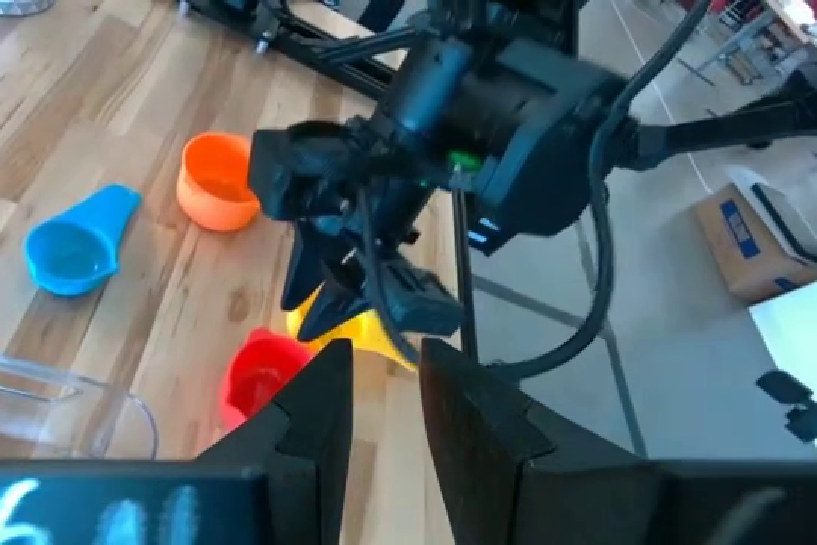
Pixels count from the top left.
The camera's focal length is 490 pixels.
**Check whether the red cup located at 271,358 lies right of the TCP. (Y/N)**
N

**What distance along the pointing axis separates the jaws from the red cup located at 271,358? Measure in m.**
0.267 meters

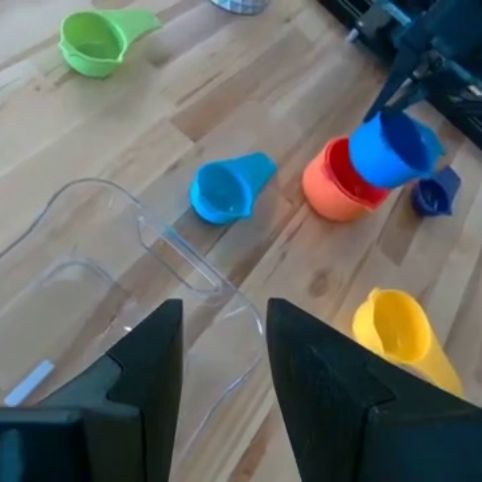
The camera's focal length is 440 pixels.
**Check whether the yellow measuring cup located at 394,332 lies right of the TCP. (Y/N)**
Y

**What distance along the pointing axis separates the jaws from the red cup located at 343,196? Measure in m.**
0.339 meters

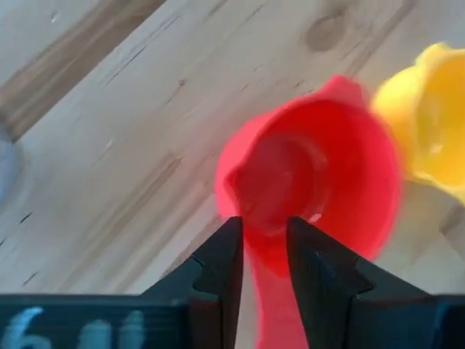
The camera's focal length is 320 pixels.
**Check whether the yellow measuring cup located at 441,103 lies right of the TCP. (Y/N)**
Y

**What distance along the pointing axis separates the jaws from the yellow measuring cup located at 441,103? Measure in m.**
0.098 meters

